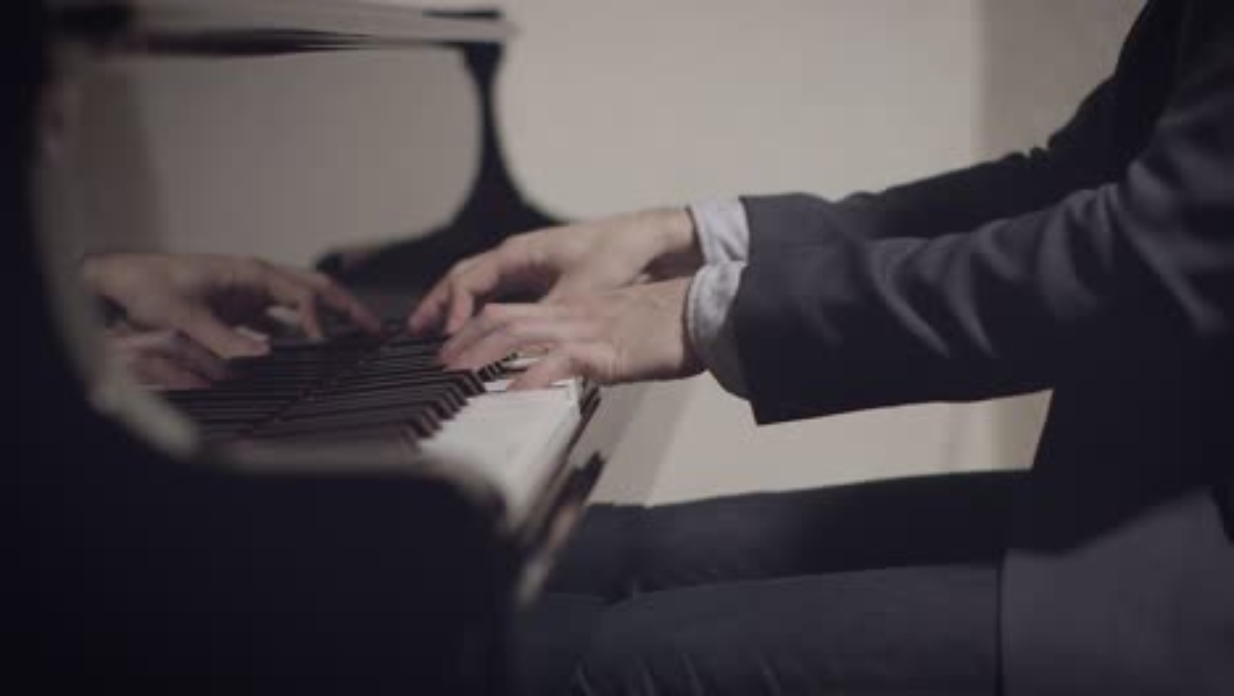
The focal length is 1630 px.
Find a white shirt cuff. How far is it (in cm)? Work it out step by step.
Position in the image: (715, 322)
Edge pixels: (710, 264), (726, 388)
Apparent span = √((726 − 710)² + (388 − 264)²) = 125 px
Real span ≈ 8.0 cm
Depth = focal length × real span ÷ apparent span = 1630 × 8.0 ÷ 125 = 104.3 cm
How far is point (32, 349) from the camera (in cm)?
77.0
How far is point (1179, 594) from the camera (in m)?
0.950
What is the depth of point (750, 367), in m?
1.035
